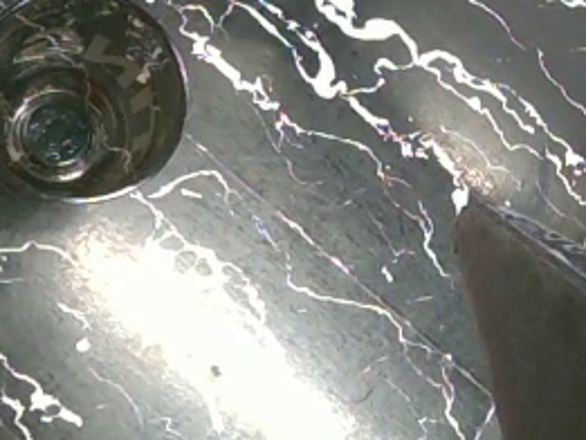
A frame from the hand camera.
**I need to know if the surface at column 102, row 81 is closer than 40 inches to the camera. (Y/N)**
Y

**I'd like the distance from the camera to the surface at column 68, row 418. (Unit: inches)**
16.4

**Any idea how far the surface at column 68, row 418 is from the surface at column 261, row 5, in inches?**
9.2

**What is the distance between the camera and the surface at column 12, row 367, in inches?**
16.1

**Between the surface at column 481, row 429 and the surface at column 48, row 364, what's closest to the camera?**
surface at column 48, row 364

